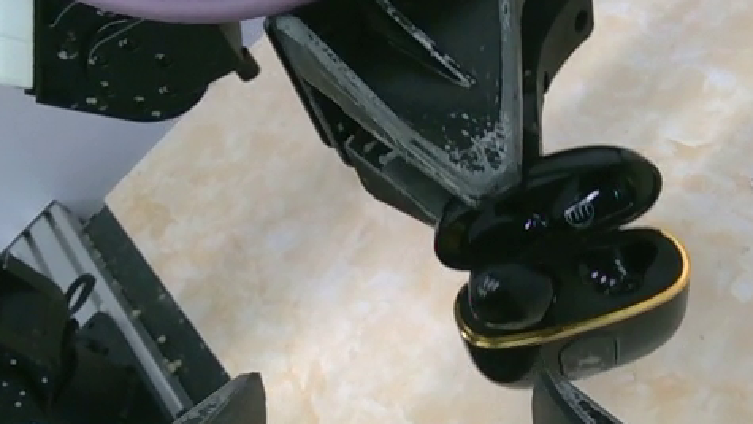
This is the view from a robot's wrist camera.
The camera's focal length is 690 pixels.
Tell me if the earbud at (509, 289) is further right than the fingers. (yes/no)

yes

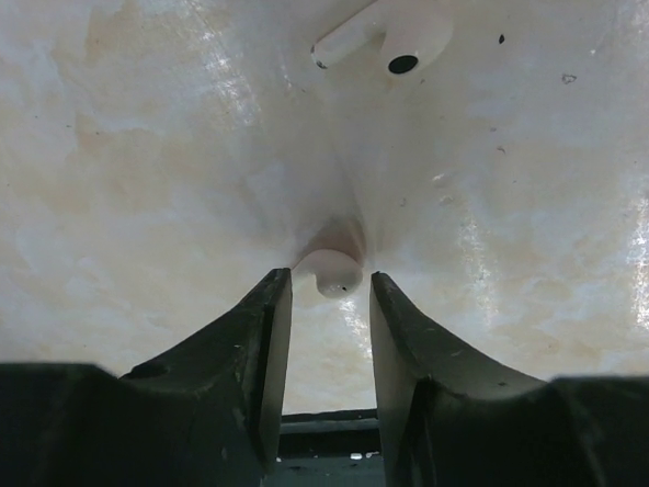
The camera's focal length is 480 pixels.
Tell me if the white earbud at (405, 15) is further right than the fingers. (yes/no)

yes

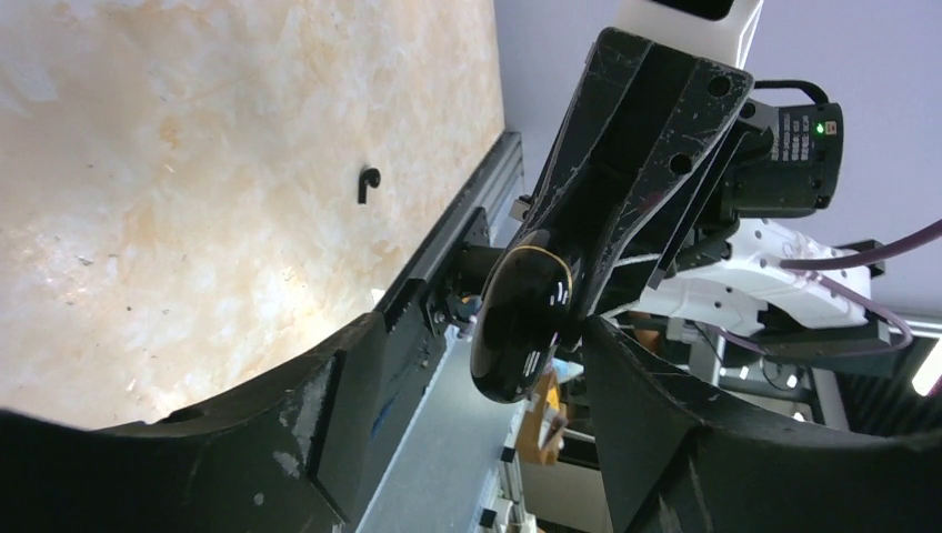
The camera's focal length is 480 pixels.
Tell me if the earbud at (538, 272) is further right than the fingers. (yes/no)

yes

